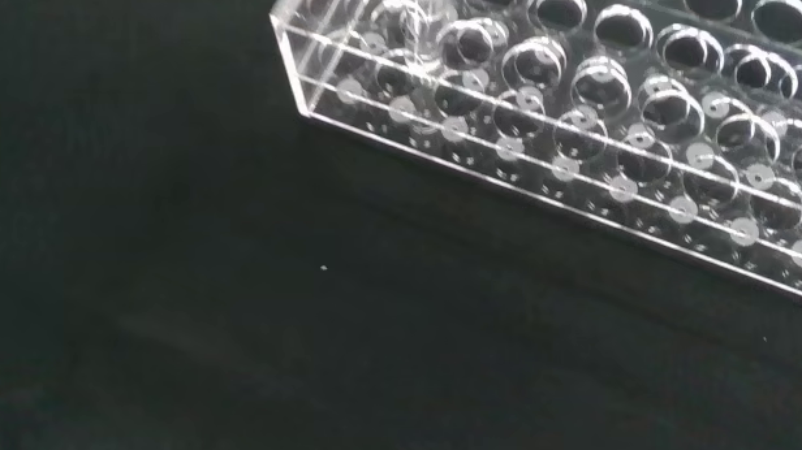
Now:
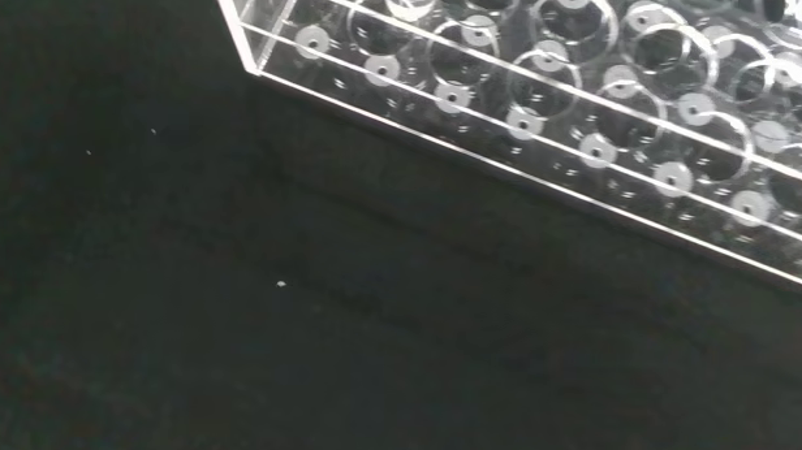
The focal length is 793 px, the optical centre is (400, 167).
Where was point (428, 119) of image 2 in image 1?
[437, 145]
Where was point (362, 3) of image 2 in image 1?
[386, 58]
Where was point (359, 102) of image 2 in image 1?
[385, 133]
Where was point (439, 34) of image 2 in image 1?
[443, 79]
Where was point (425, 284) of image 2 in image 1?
[435, 268]
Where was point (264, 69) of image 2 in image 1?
[314, 111]
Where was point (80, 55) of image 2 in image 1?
[178, 103]
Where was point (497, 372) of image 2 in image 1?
[491, 333]
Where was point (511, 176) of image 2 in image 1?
[500, 188]
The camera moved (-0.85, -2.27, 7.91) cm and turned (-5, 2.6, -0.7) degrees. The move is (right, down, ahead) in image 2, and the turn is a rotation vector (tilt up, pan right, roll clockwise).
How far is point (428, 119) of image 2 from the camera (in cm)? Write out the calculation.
Match in image 1: (437, 145)
Lens distortion: small
Corrected for the turn = (437, 145) rotated by (5, -2.6, 0.7) degrees = (402, 76)
Parallax in y = 76 - 119 = -43 px
Pixels from centre = 76 - 167 = -91 px
Depth = (focal length * move down - pixels from centre * move ahead) / parallax = (793 * (-2.27) - (-91) * 7.91) / (-43) = (-1800.11 - (-719.81)) / (-43) = -1080.3 / (-43) = 25.1 cm
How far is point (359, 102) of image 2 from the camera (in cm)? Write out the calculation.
Match in image 1: (385, 133)
Lens distortion: small
Corrected for the turn = (385, 133) rotated by (5, -2.6, 0.7) degrees = (350, 63)
Parallax in y = 63 - 102 = -39 px
Pixels from centre = 63 - 167 = -104 px
Depth = (focal length * move down - pixels from centre * move ahead) / parallax = (793 * (-2.27) - (-104) * 7.91) / (-39) = (-1800.11 - (-822.64)) / (-39) = -977.47 / (-39) = 25.1 cm
